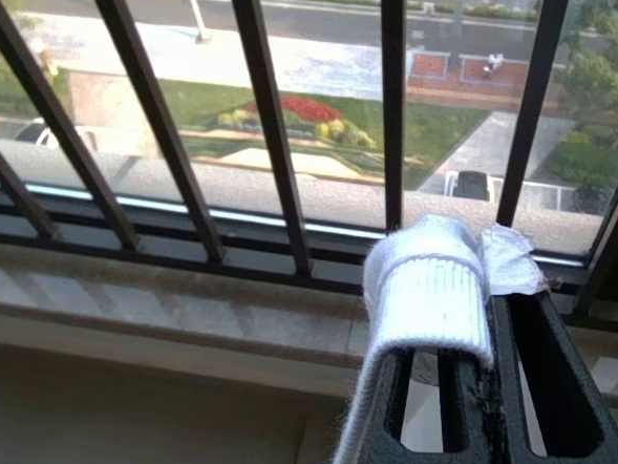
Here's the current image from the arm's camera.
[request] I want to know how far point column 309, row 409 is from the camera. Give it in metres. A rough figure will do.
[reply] 1.13 m
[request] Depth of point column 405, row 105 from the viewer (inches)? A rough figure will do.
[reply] 27 in
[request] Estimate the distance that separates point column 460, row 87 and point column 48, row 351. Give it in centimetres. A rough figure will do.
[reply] 84 cm
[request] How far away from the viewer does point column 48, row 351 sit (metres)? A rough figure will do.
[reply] 1.18 m
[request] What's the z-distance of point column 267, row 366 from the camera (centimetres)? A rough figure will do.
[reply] 111 cm
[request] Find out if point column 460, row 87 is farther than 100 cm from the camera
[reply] No
